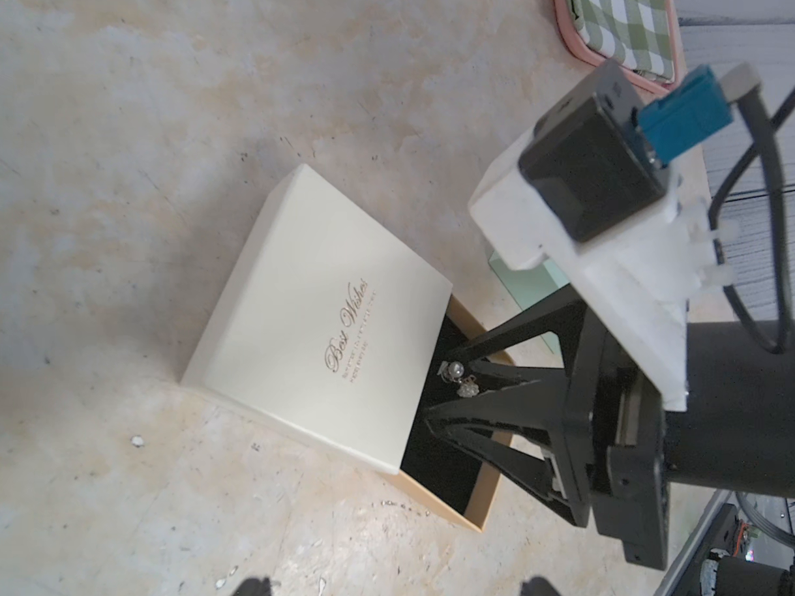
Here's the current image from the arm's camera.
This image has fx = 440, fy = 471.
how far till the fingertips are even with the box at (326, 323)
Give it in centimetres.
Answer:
9.6 centimetres
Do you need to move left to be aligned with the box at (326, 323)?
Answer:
yes
